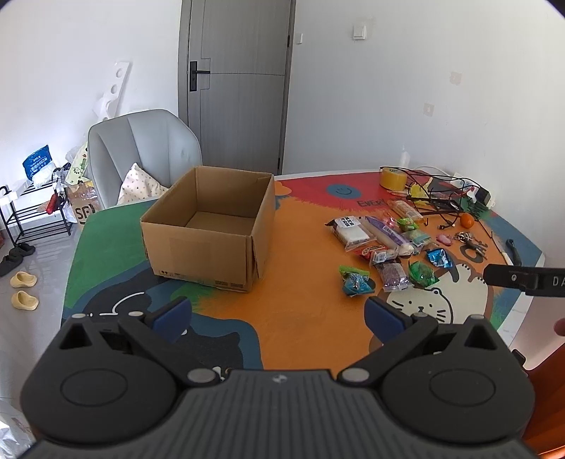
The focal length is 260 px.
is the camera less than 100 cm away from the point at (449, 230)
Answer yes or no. Yes
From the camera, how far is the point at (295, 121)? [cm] 194.4 cm
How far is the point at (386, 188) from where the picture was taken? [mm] 730 mm
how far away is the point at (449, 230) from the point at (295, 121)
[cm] 167.4 cm
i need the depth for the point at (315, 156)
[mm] 1806 mm
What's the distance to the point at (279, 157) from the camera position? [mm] 2283 mm
